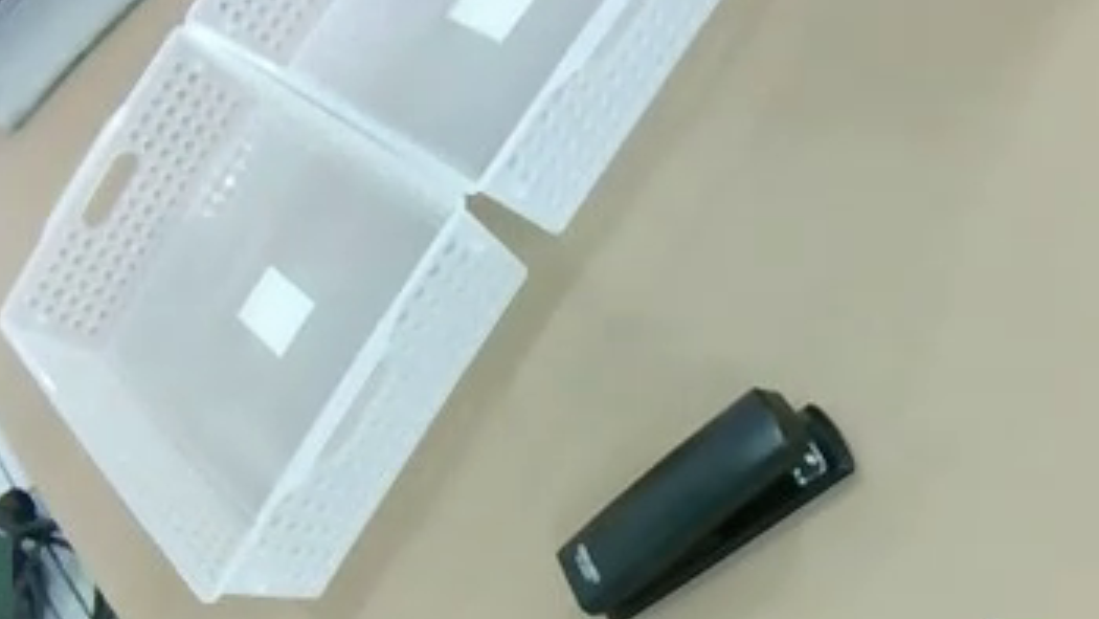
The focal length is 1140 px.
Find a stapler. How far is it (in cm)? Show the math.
Pixel: (708, 504)
Edge pixels: (569, 585), (823, 417)
Apparent span = sqrt((823 - 569)**2 + (585 - 417)**2) = 305 px
Physical span ~ 11.9 cm
Depth = focal length * physical span / apparent span = 1140 * 11.9 / 305 = 44.5 cm
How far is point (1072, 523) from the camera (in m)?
0.40
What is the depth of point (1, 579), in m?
0.84
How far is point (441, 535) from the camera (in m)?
0.52
